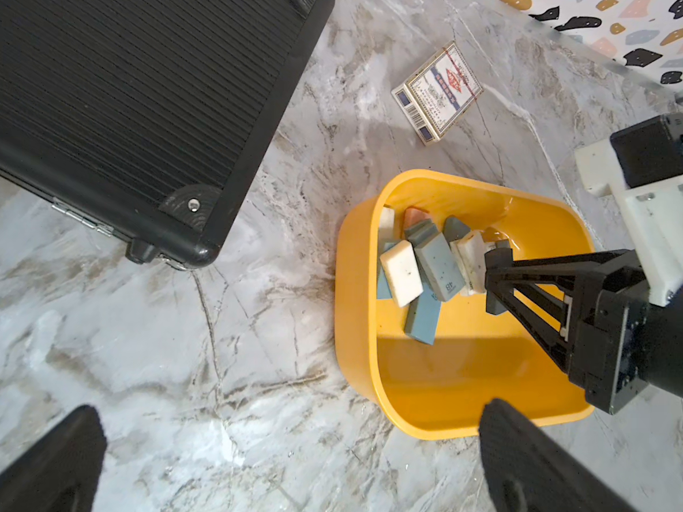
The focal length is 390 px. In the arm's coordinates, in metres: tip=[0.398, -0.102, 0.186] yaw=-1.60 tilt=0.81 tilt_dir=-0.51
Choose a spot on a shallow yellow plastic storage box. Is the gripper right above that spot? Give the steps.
Shallow yellow plastic storage box: pixel (431, 386)
Spot straight below the gripper: (174, 346)
Error right in the picture ≈ 0.205 m
Error up in the picture ≈ -0.038 m
Picture right, in the arm's axes = (cos(yaw), sin(yaw)) = (cos(-1.60), sin(-1.60)) = (-0.029, -1.000)
Picture up, in the arm's axes = (-sin(yaw), cos(yaw)) = (1.000, -0.029)
Move = error right × picture right + error up × picture up = 0.205 × (-0.029, -1.000) + (-0.038) × (1.000, -0.029) = (-0.044, -0.204) m
Target = tip + move = (0.398, -0.102) + (-0.044, -0.204) = (0.354, -0.306) m
Length of the move = √((-0.044)² + (-0.204)²) = 0.209 m
Lined up (within 0.02 m)? 0.209 ≥ 0.02, so no
